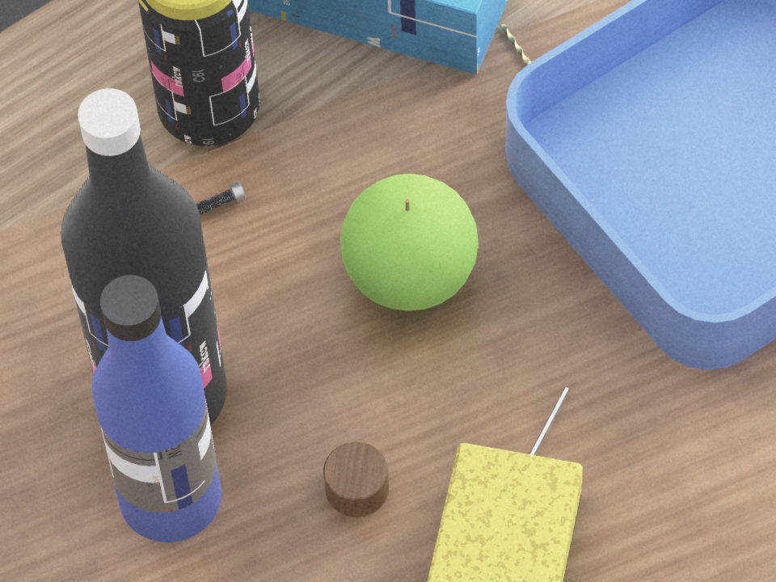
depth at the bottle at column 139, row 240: 1.6 m
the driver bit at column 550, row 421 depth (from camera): 1.8 m
